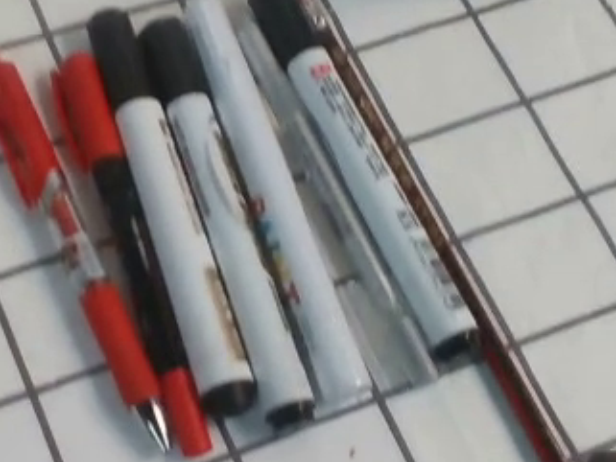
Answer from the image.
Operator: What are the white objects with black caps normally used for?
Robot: Writing or drawing
Operator: Pick the nearer of the surface at (544, 344) and the surface at (607, 31). Reply in plain English.
Robot: Closer: the surface at (544, 344)
Operator: Give the 3D distance separating the surface at (263, 131) and the pens located at (204, 242). Reply in plain English.
Robot: My estimate is 4.6 cm.
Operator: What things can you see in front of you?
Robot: Several pens and markers on a tiled surface
Operator: camera to the pens located at (204, 242) distance pls
Reply in plain English.
Robot: The pens located at (204, 242) sit about 36.3 cm away.
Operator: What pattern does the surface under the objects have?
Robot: It is white with dark lines crossing to form a grid.
